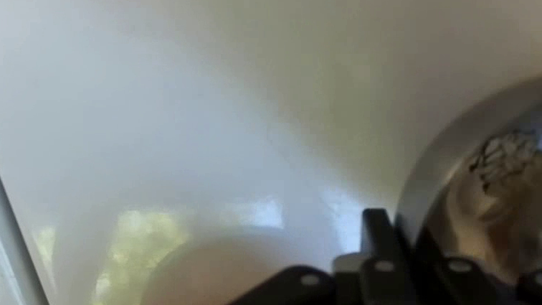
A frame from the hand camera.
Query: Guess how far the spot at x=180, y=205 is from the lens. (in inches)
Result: 7.7
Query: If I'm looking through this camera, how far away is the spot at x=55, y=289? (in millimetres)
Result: 205
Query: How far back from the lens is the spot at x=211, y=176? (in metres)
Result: 0.192
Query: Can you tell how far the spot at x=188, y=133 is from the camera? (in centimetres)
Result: 18.3
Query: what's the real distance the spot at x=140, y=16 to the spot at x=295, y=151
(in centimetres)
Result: 6.9
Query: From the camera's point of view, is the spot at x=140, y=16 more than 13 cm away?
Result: yes
